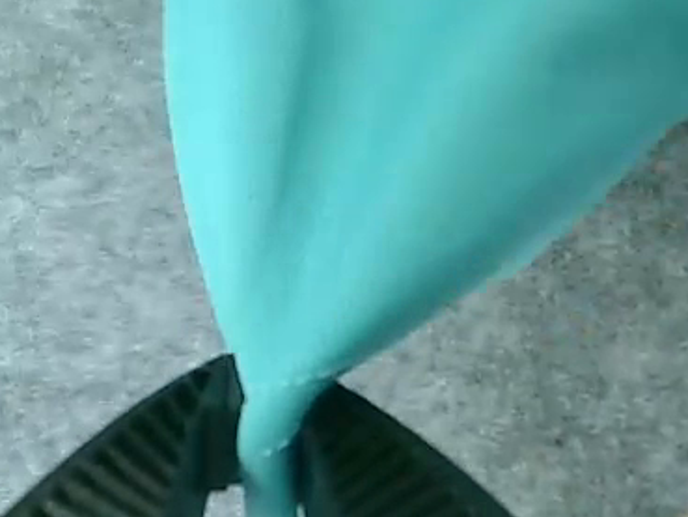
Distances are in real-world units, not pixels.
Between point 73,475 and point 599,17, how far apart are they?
0.319 ft

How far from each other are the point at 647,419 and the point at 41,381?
158mm

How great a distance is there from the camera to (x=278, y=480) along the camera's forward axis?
0.124 meters

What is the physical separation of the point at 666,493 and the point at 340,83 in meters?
0.143

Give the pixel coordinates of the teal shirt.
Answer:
[420,66]

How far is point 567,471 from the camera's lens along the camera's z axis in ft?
0.716

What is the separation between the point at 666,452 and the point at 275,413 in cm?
12.7

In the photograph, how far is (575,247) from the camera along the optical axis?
199 millimetres

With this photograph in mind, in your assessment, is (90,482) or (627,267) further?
(627,267)

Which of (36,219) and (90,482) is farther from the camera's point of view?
(36,219)

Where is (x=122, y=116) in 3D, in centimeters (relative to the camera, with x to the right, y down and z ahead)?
(-5.4, -3.5, 20.3)

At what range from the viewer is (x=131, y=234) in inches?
8.38

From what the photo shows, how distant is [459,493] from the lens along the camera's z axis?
0.332 ft

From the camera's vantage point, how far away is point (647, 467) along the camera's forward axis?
0.212m

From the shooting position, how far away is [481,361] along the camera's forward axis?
0.694ft

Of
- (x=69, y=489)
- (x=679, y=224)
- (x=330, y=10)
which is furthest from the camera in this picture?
(x=679, y=224)

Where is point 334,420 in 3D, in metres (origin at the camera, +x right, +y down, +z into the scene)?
(-0.001, 0.023, 0.120)

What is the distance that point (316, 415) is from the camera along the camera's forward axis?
0.402 ft
